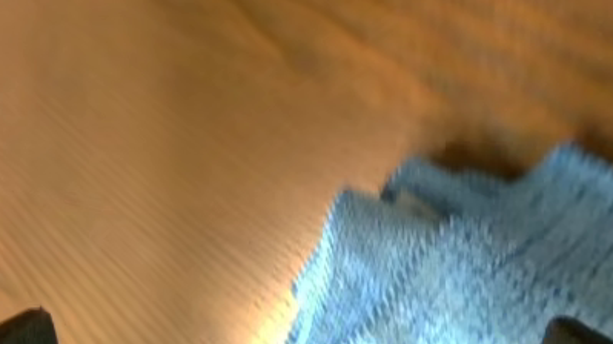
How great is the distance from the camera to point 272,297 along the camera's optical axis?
0.19m

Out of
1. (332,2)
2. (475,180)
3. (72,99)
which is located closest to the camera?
(475,180)

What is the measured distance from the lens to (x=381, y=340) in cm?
13.1

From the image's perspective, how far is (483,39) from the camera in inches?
6.19

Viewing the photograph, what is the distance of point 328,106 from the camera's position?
18.3cm

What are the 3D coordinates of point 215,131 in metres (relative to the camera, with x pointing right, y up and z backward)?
(-0.038, 0.017, -0.207)

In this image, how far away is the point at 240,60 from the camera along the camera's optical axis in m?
0.20

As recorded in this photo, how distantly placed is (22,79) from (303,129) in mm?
183

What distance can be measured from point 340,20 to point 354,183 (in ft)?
0.19

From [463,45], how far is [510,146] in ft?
0.12

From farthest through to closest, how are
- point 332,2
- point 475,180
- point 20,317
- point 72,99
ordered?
point 72,99
point 332,2
point 475,180
point 20,317

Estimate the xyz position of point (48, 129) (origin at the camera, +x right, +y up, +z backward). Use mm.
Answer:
(-138, 23, -261)

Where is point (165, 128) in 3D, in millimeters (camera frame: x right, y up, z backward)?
(-63, 20, -221)

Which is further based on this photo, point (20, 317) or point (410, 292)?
point (410, 292)

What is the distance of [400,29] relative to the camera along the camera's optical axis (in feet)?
0.56

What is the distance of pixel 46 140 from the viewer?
0.860ft

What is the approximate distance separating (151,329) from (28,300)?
0.311ft

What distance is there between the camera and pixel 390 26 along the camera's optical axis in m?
0.17

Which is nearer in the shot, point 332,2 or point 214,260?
point 332,2

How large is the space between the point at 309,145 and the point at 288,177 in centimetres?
1.5

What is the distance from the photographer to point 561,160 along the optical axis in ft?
0.46

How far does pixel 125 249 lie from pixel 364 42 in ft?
0.48
